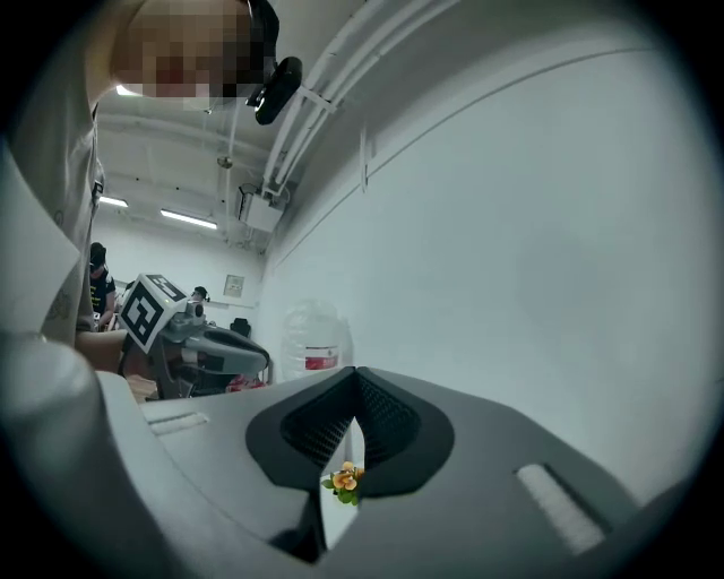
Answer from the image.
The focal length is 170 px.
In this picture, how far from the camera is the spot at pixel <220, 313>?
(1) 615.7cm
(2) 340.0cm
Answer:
2
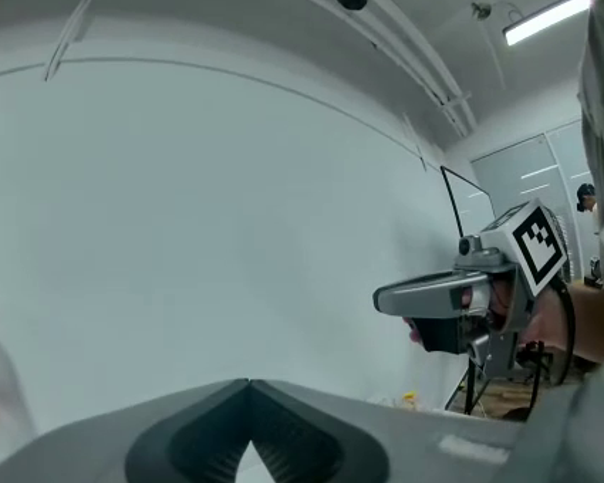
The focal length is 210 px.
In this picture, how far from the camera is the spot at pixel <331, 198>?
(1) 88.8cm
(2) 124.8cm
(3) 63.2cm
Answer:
1
